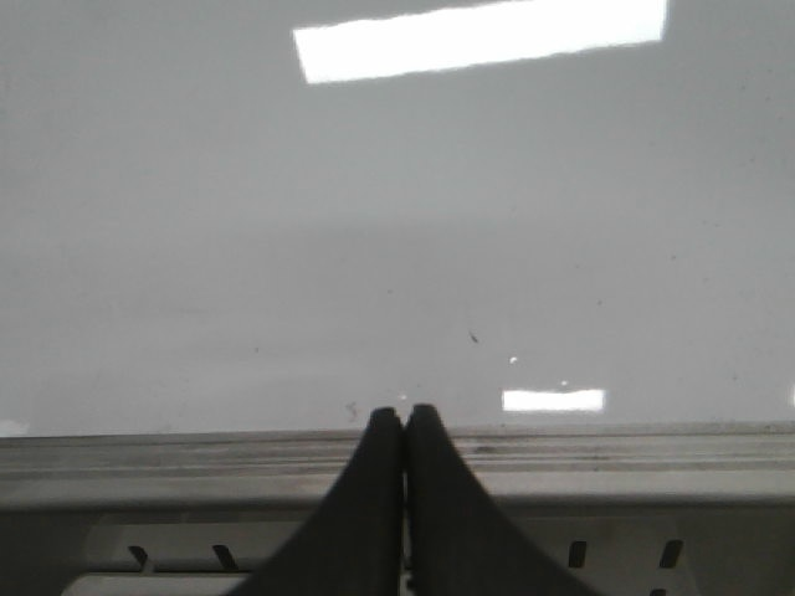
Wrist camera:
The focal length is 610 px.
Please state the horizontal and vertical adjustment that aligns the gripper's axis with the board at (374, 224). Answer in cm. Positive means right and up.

(-0.8, 2.3)

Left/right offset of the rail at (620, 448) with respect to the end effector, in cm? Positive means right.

6.0

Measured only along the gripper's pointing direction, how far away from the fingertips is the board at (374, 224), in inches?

3.3

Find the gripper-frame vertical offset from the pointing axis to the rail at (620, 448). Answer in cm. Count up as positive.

-3.0

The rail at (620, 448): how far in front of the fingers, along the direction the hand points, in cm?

4.3

